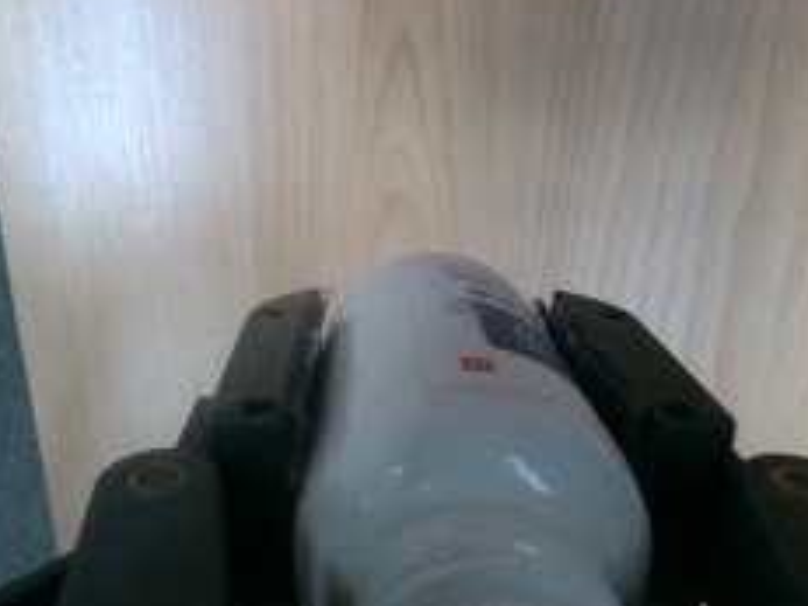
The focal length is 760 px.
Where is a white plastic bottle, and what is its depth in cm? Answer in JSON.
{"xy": [470, 541], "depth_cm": 6.1}
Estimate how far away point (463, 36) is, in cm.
22.5
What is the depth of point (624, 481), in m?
0.069
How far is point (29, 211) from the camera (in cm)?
23.9
